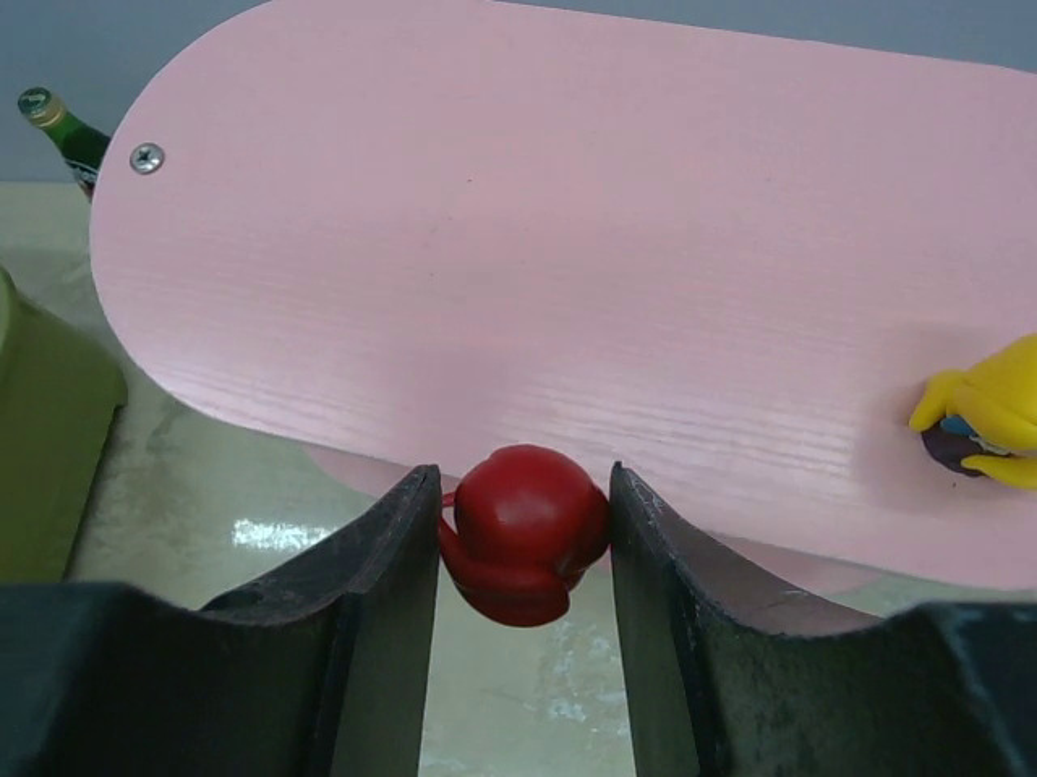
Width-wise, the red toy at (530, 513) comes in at 36 mm.
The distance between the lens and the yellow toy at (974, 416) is 160 mm.
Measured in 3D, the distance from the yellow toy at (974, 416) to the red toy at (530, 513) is 118 mm.
